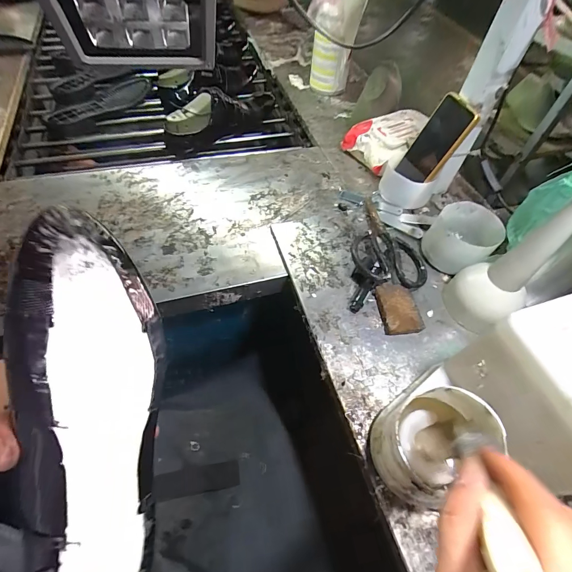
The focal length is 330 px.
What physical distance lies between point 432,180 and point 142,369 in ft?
1.644

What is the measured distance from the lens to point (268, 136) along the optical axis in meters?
0.802

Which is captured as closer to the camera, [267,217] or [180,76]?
[267,217]

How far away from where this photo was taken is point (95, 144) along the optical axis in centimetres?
80.5

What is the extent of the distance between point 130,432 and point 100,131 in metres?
0.814

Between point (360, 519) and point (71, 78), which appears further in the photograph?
point (71, 78)

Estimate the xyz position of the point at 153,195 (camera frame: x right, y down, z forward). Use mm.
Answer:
(-223, -153, 559)

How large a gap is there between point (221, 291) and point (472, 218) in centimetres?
38.3

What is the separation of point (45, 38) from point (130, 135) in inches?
27.55

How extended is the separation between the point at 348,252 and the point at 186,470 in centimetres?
37.6

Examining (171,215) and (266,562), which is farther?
(171,215)

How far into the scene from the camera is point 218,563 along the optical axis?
1.344 feet

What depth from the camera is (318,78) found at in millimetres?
804

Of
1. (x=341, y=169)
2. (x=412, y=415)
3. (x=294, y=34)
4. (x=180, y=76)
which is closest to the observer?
(x=412, y=415)

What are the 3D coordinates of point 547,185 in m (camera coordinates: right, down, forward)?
(0.313, -0.120, 0.397)

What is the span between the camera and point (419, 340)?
430 millimetres

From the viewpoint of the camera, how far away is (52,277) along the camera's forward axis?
0.679 ft

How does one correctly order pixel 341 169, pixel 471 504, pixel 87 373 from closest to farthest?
pixel 471 504 < pixel 87 373 < pixel 341 169

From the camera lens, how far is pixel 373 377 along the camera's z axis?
1.292 ft

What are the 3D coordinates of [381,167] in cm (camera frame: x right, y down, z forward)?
(17.1, -21.4, 59.7)

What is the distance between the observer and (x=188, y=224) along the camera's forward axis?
0.524 metres

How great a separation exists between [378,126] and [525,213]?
0.329 meters

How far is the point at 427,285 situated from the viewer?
482 mm
